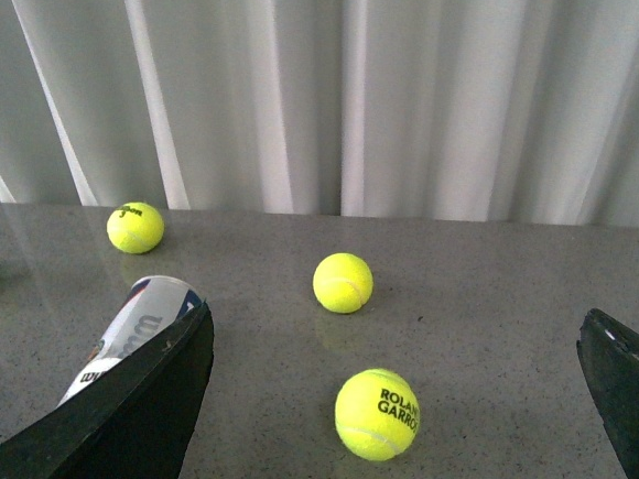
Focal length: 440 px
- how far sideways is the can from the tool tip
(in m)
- left by 0.188 m
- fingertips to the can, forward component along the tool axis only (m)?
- 0.234 m
